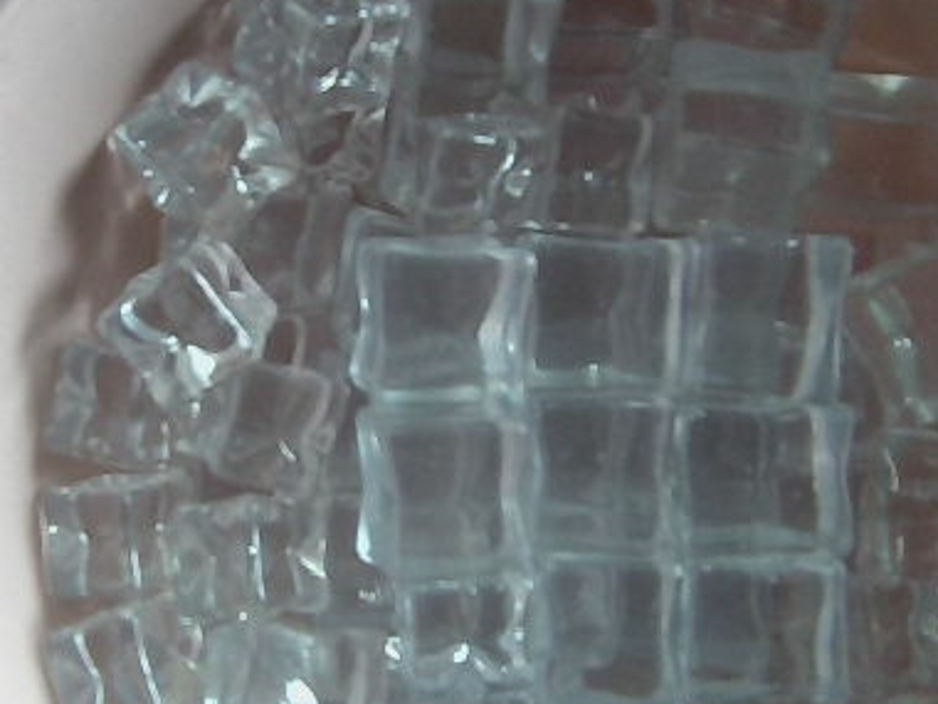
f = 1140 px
Q: To grasp the ice near column 206, row 146, what opening width is needed?
A: approx. 22 mm
